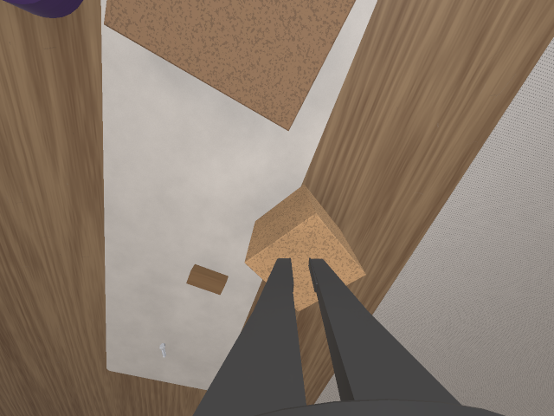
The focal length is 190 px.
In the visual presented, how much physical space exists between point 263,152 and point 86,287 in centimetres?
31.9

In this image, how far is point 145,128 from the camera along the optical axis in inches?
7.36

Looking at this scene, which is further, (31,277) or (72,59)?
(31,277)

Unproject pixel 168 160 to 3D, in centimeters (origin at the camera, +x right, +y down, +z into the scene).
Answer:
(-11.2, -4.9, 19.9)

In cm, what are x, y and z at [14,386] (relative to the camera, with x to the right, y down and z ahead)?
(-52.3, 35.4, 38.2)

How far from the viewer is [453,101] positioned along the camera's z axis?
0.579 feet

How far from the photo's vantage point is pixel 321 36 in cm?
12.4

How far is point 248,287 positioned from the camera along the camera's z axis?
0.266 metres

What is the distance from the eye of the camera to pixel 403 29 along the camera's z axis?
15.7 centimetres

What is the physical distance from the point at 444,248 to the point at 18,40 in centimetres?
142.7

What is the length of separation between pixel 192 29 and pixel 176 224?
0.182m

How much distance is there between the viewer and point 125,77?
0.171 metres

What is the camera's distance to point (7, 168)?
8.18 inches

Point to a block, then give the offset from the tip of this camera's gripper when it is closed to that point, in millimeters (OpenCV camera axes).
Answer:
(207,279), offset (-101, 62, 142)

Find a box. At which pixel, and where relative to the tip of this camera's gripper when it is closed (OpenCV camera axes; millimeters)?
(239, 44), offset (-37, -136, 22)

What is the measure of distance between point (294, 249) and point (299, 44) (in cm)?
14.1

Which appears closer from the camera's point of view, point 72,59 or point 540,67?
point 72,59

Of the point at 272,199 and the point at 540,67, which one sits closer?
the point at 272,199

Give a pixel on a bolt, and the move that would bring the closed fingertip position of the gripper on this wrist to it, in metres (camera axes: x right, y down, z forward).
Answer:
[164, 350], offset (-0.199, 0.206, 0.213)

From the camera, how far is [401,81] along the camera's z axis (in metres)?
0.171
